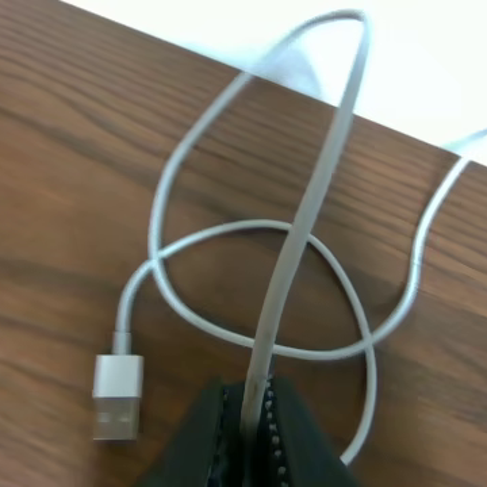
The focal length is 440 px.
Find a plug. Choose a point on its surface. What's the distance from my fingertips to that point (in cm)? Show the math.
Where the fingertips would meet: at (243, 399), depth ≈ 9.5 cm
Plug: at (117, 392), depth ≈ 14.4 cm
Forward = object depth - fingertip depth = 14.4 - 9.5 = 4.9 cm
Right of the fingertips ≈ -4.2 cm
Down from the fingertips ≈ 1.5 cm
Straight-line distance = sqrt(forward^2 + right^2 + down^2) = sqrt(4.9^2 + (-4.2)^2 + 1.5^2) = 6.6 cm
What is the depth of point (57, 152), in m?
0.19
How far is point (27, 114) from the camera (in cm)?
19.6
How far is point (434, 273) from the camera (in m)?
0.18
